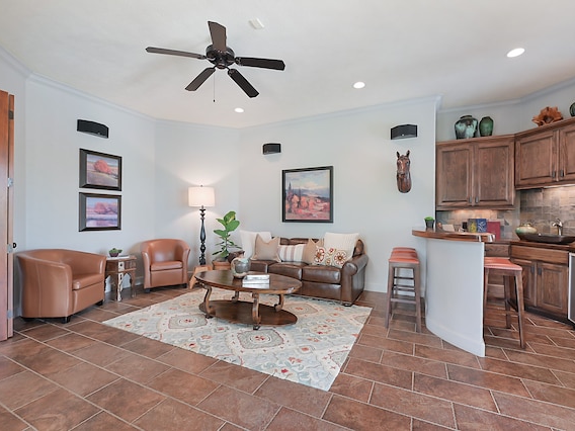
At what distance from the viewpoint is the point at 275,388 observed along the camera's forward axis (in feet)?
6.66

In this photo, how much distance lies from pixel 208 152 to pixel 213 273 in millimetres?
2974

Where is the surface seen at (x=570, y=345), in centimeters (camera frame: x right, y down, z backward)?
(272, 125, -256)

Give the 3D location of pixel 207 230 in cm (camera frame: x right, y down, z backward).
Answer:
(-159, 29, -569)

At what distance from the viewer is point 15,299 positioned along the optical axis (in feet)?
11.6

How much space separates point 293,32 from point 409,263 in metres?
2.63

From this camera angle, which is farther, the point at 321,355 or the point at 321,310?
the point at 321,310

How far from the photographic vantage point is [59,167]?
4.12 meters

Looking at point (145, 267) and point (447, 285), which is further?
point (145, 267)

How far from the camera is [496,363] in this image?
88.8 inches

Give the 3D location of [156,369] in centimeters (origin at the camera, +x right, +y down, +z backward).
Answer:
(-105, 124, -231)

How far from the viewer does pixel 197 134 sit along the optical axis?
5667mm

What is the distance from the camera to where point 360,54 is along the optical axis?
3.03 meters

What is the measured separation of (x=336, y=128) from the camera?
193 inches

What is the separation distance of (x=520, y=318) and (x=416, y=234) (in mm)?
1174

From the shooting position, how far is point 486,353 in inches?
95.8

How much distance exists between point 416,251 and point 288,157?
2.82 metres

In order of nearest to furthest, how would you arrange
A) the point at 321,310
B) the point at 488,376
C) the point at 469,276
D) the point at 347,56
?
1. the point at 488,376
2. the point at 469,276
3. the point at 347,56
4. the point at 321,310

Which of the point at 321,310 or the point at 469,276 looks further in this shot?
the point at 321,310

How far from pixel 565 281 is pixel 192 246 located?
222 inches

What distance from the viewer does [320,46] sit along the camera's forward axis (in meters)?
2.91

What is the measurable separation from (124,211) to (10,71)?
2254 mm

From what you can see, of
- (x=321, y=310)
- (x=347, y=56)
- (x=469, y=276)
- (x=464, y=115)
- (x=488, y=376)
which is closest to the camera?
(x=488, y=376)
